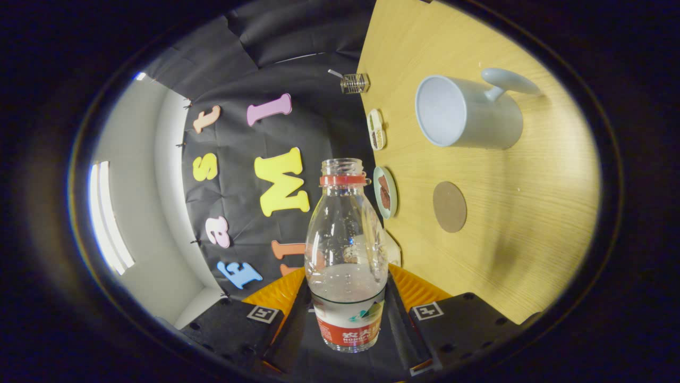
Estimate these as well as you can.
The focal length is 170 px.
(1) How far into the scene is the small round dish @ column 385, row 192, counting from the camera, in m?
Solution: 0.587 metres
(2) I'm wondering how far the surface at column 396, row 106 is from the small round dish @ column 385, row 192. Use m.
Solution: 0.326 metres
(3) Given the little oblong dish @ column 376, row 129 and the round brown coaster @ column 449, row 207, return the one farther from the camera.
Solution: the little oblong dish
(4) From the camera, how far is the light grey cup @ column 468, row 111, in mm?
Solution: 76 millimetres
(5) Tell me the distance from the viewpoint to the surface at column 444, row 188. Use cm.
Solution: 27.5 centimetres
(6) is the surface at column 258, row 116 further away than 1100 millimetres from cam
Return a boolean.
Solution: false
